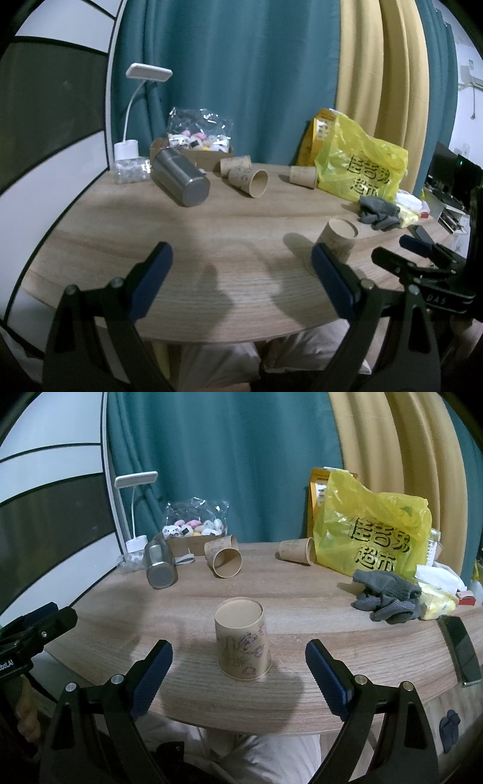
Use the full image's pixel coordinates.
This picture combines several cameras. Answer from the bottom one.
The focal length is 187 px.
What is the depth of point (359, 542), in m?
0.36
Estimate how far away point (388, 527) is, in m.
0.30
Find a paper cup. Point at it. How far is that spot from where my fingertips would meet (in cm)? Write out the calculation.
Where the fingertips would meet: at (241, 643), depth ≈ 12.9 cm
Paper cup: at (241, 638), depth ≈ 18.1 cm
Forward = object depth − fingertip depth = 18.1 − 12.9 = 5.2 cm
Right of the fingertips ≈ 0.1 cm
Down from the fingertips ≈ 1.0 cm
Total distance = √(forward² + right² + down²) = √(5.2² + 0.1² + 1.0²) = 5.3 cm
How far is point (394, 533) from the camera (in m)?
0.29
